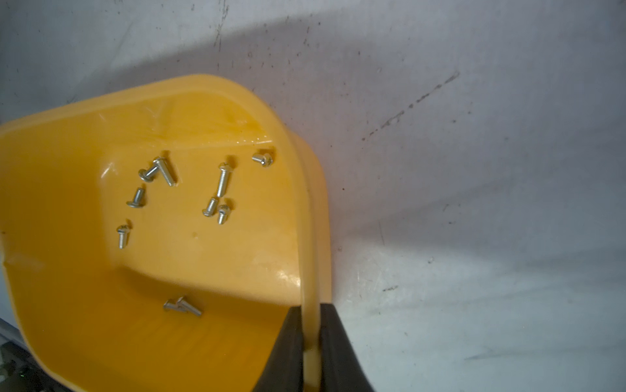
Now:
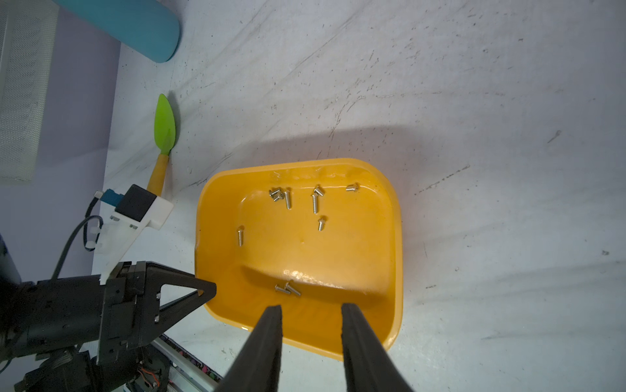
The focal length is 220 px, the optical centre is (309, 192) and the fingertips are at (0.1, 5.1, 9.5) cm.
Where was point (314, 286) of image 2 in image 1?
[224, 297]
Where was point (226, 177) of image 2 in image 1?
[20, 132]
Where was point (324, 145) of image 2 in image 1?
[209, 64]
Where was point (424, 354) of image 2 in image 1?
[381, 380]
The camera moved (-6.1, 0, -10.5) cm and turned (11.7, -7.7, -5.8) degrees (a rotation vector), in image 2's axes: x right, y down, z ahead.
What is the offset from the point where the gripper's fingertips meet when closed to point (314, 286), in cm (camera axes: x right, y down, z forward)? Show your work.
Same point in image 1: (224, 297)
Lens distortion: small
With the camera's turn undone = (224, 297) rotated by (-11.7, 7.7, 5.8) degrees = (235, 343)
Disparity in x = 235 − 314 = -79 px
Pixels from centre = 235 − 309 = -74 px
Depth = (focal length × move right − pixels from centre × move ahead) / disparity = (220 × (-6.1) − (-74) × (-10.5)) / (-79) = (-1342 − 777) / (-79) = -2119 / (-79) = 26.8 cm
Right of the camera ≈ 0.7 cm
Down from the camera ≈ 10.7 cm
From the fingertips = (right, down, depth) − fingertips = (0.7, 10.7, 26.8) − (0.1, 5.1, 9.5) = (0.6, 5.6, 17.3) cm
Would the fingertips close on that exact spot? no
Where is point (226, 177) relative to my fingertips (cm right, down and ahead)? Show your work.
Same point in image 1: (20, 132)
Lens distortion: small
With the camera's turn undone = (20, 132) rotated by (-11.7, 7.7, 5.8) degrees = (102, 161)
Disparity in x = 102 − 226 = -124 px
Pixels from centre = 102 − 309 = -207 px
Depth = (focal length × move right − pixels from centre × move ahead) / disparity = (220 × (-6.1) − (-207) × (-10.5)) / (-124) = (-1342 − 2173.5) / (-124) = -3515.5 / (-124) = 28.4 cm
Right of the camera = (x − centre x) × depth / focal length = (226 − 309) × 28.4 / 220 = -10.7 cm
Down from the camera = (y − centre y) × depth / focal length = (177 − 192) × 28.4 / 220 = -1.9 cm
From the fingertips = (right, down, depth) − fingertips = (-10.7, -1.9, 28.4) − (0.1, 5.1, 9.5) = (-10.8, -7.0, 18.9) cm
Would the fingertips close on that exact spot? no
